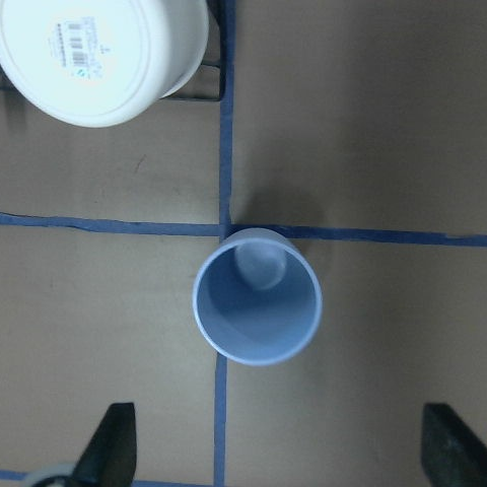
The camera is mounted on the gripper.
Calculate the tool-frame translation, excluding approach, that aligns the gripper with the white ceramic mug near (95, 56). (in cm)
In the gripper's frame, pointing the fingers straight at the white ceramic mug near (95, 56) calls for a shift of 7.7 centimeters left and 13.6 centimeters up.
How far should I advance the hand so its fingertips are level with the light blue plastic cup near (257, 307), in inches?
8.2 inches ahead.
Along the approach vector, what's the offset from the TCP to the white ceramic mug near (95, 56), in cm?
That'd be 6.6 centimeters.
